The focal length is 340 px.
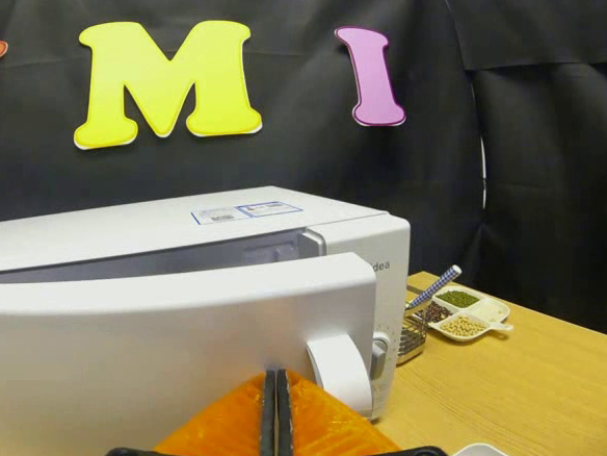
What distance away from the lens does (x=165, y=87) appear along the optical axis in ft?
1.650

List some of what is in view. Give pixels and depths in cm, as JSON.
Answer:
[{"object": "microwave door", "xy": [124, 352], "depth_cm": 10.8}]

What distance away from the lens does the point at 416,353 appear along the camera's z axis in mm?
401

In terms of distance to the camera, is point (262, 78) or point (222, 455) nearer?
point (222, 455)

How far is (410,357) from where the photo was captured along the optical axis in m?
0.394

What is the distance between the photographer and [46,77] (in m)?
0.382

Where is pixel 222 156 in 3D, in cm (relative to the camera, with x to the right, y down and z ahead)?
(-14.4, -14.5, 57.1)

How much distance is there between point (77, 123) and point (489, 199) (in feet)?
3.299

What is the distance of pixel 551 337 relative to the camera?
0.383 m

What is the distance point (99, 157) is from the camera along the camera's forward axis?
1.517ft

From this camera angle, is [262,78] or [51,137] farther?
[262,78]

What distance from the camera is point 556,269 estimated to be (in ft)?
2.539

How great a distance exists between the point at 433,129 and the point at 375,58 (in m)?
0.253

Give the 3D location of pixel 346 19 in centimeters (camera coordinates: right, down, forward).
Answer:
(11.2, -56.8, 65.0)

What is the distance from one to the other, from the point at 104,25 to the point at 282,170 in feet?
1.577

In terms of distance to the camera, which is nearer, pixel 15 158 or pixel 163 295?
pixel 163 295

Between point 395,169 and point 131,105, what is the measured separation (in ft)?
1.878

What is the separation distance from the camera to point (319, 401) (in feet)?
0.345
